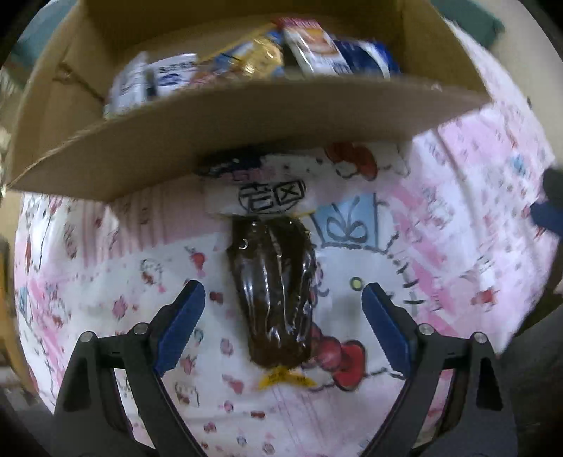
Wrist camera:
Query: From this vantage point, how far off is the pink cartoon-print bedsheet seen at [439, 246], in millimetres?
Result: 137 millimetres or so.
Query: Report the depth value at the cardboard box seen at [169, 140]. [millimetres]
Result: Looks like 74 millimetres.
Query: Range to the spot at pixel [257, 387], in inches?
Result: It's about 4.1 inches away.
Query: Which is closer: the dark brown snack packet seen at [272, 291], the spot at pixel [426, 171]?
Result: the dark brown snack packet seen at [272, 291]
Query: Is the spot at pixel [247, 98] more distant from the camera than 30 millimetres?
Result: yep
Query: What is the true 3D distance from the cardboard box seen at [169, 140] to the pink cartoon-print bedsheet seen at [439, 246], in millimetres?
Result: Close to 186 millimetres.
